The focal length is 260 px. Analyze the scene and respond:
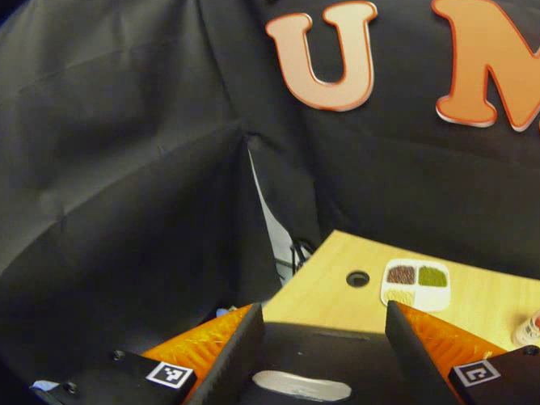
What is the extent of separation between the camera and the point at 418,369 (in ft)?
0.24

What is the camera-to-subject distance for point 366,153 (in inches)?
23.66

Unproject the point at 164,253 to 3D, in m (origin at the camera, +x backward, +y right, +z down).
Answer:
(-0.792, -0.354, 0.188)

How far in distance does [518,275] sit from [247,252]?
1.02m

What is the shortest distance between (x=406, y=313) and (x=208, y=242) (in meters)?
0.87

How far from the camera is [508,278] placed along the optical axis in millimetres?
414

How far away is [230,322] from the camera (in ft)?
0.42

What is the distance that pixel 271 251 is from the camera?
1.25 metres

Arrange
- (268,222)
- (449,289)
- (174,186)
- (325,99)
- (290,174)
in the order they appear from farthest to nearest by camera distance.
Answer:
(268,222) > (290,174) > (174,186) > (325,99) > (449,289)

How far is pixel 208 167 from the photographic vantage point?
84.6cm

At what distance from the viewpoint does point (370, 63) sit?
0.45 metres

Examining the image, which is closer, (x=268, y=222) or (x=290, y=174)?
(x=290, y=174)

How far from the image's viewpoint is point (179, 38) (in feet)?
2.13

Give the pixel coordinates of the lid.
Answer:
[319, 389]

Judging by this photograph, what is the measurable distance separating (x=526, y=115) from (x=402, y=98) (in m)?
0.27

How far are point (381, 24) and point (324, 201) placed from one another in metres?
0.64

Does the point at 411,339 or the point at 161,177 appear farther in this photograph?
the point at 161,177

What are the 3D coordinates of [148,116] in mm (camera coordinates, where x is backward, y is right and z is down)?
(-666, -371, -279)
